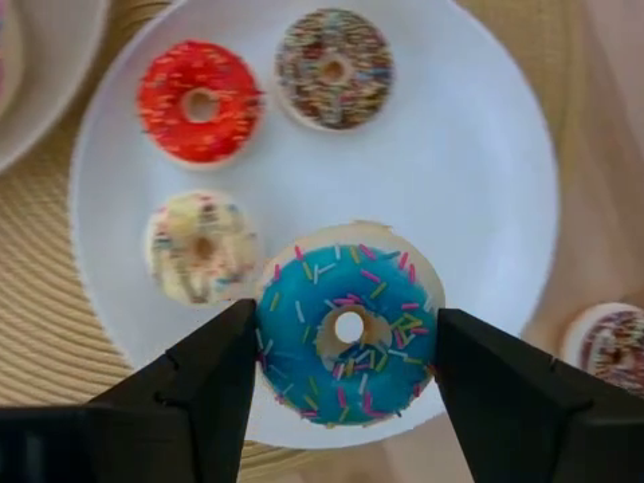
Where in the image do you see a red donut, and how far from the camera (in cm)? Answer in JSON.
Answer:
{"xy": [199, 99], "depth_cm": 16.9}

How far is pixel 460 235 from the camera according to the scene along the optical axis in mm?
184

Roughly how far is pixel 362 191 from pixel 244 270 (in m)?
0.060

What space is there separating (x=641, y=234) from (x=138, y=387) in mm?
238

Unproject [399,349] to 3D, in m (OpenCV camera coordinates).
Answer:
(0.017, 0.025, 0.099)

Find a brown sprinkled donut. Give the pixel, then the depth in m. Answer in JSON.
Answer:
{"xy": [333, 67], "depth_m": 0.176}

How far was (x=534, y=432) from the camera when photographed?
66mm

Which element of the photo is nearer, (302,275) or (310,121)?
(302,275)

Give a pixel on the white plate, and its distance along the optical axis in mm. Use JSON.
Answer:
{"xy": [482, 201], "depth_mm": 182}

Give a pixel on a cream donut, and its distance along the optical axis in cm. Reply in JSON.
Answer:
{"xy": [199, 248], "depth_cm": 17.2}

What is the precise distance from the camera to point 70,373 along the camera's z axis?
192 mm

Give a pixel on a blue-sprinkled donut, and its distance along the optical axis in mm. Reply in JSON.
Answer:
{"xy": [345, 290], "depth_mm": 97}

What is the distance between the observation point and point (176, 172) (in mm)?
173

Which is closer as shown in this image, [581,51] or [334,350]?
[334,350]

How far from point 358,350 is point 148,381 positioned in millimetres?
51

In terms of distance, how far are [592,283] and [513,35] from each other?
122 millimetres

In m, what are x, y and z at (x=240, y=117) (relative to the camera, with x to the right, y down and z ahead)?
(-0.032, -0.048, 0.168)

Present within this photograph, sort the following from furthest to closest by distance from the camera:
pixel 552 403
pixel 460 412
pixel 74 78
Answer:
pixel 74 78, pixel 460 412, pixel 552 403

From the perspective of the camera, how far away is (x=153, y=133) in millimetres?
167

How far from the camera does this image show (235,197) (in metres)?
0.176

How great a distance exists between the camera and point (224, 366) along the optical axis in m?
0.074

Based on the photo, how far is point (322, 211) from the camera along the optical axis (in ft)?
0.611
